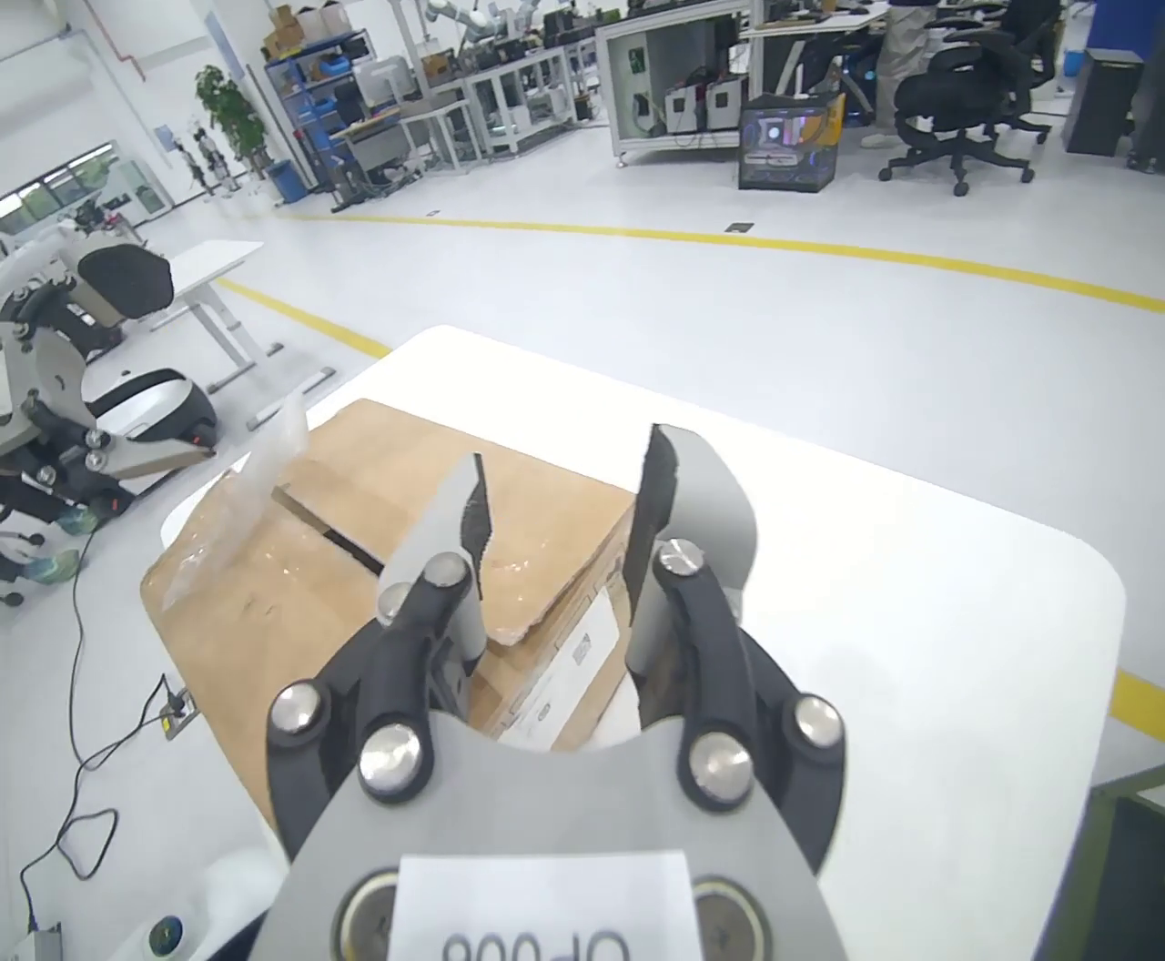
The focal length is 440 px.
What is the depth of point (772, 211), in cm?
220.1
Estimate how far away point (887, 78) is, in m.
2.175
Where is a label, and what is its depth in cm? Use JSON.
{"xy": [596, 905], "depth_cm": 4.5}
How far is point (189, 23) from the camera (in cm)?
438.0
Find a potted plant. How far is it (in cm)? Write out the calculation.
Position in the image: (220, 95)
Edge pixels: (199, 72), (269, 165)
Size in the image = √((269 − 199)² + (165 − 72)²) = 116 px
Actual size ≈ 117.4 cm
Depth = focal length × actual size / size in the image = 440 × 117.4 / 116 = 445.3 cm
